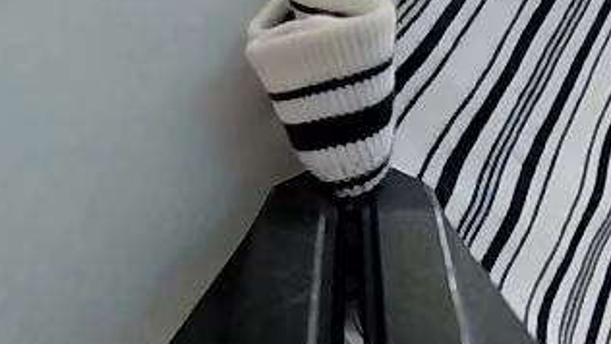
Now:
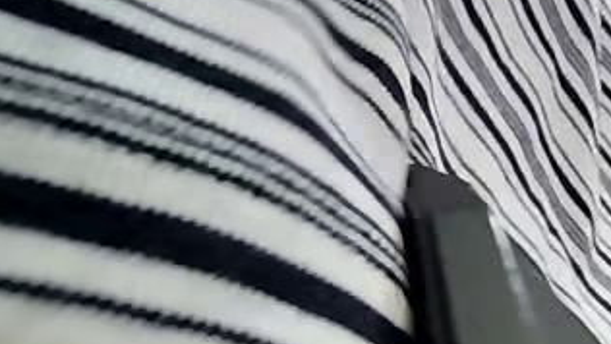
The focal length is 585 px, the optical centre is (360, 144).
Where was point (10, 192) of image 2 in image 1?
moved
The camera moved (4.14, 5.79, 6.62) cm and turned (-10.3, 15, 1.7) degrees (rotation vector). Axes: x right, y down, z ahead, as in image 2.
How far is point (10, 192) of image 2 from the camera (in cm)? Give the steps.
Match in image 1: it moved, so can't triangulate
Estimated depth: about 6.3 cm
